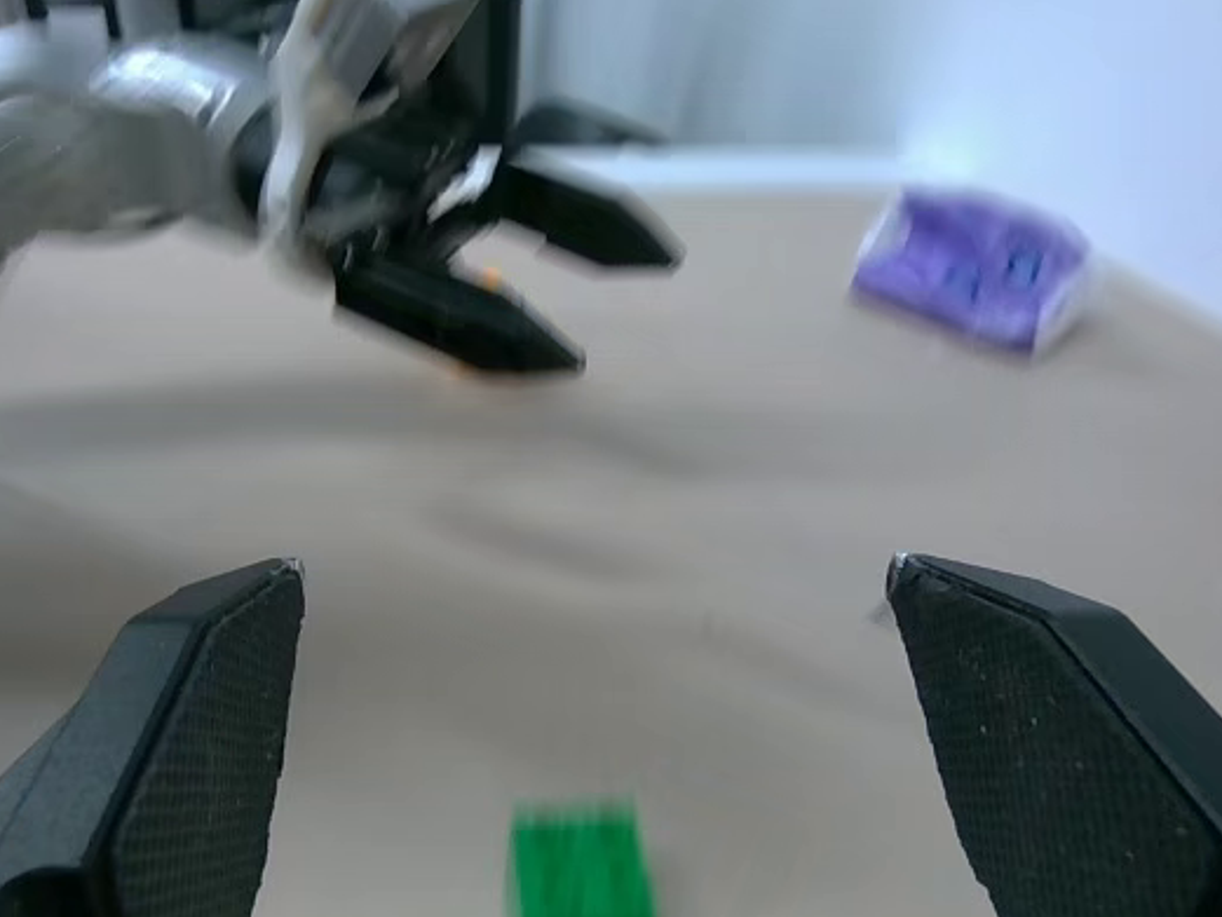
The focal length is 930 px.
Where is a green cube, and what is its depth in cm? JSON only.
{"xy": [580, 885], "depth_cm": 20.4}
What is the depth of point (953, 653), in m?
0.088
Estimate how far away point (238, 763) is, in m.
0.079
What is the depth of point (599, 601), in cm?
33.5
